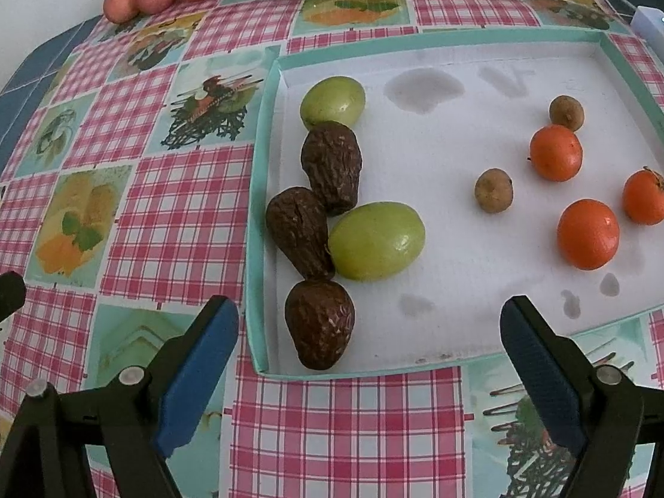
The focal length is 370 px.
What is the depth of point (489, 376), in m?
0.169
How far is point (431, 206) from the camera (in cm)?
22.2
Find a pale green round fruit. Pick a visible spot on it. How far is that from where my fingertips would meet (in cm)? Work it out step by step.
Where the fingertips would meet: pixel (369, 302), depth ~ 12.9 cm
Pale green round fruit: pixel (376, 239), depth ~ 17.9 cm
Ahead = object depth - fingertip depth = 17.9 - 12.9 = 5.0 cm
Right of the fingertips ~ 0.4 cm
Down from the fingertips ~ -1.8 cm
Straight-line distance = sqrt(ahead**2 + right**2 + down**2) = sqrt(5.0**2 + 0.4**2 + (-1.8)**2) = 5.3 cm
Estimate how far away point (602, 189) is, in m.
0.213
